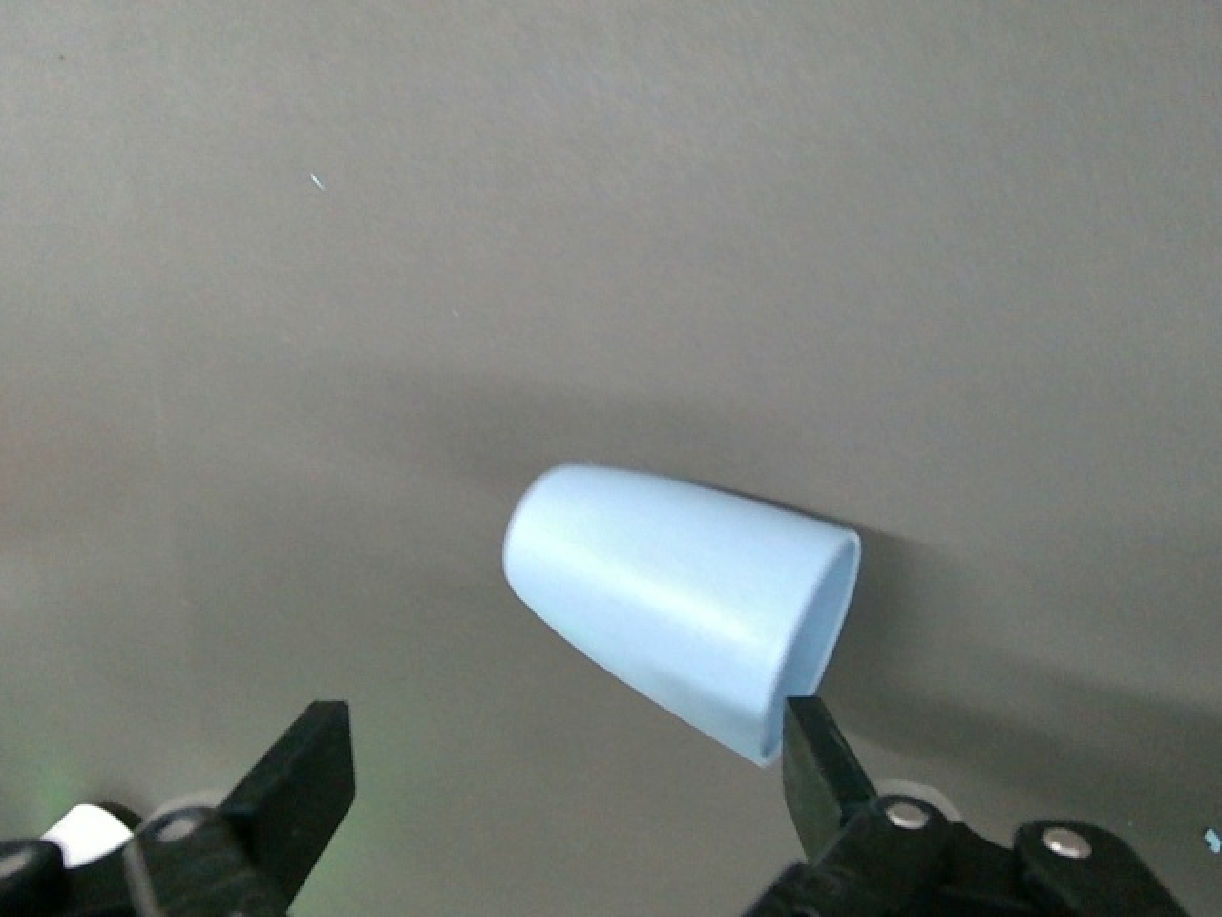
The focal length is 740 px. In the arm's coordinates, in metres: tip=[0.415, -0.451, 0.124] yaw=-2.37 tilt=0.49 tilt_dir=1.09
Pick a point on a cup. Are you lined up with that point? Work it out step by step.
Cup: at (671, 600)
Where the gripper would land: (667, 643)
Gap right in the image: about -0.002 m
Gap up in the image: about 0.011 m
Image right, in the arm's axes = (cos(yaw), sin(yaw)) = (cos(-2.37), sin(-2.37)) = (-0.717, -0.697)
Image up, in the arm's axes = (-sin(yaw), cos(yaw)) = (0.697, -0.717)
Move = gap right * image right + gap up * image up = -0.002 * (-0.717, -0.697) + 0.011 * (0.697, -0.717) = (0.009, -0.006) m
Target = tip + move = (0.415, -0.451) + (0.009, -0.006) = (0.424, -0.457) m
Distance to move = sqrt(0.009^2 + (-0.006)^2) = 0.011 m
Lined up (within 0.02 m)? 0.011 < 0.02, so yes
